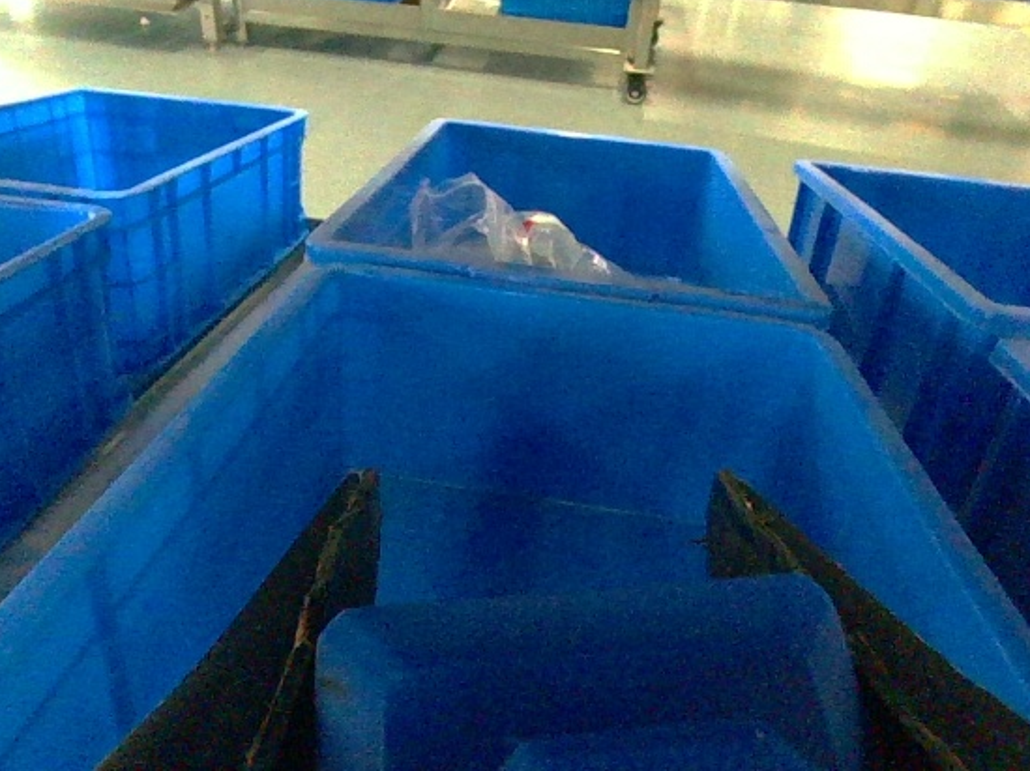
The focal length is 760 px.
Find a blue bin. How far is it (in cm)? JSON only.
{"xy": [690, 251], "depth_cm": 88.3}
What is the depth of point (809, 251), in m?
0.801
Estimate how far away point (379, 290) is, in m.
0.485
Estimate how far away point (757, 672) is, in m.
0.074
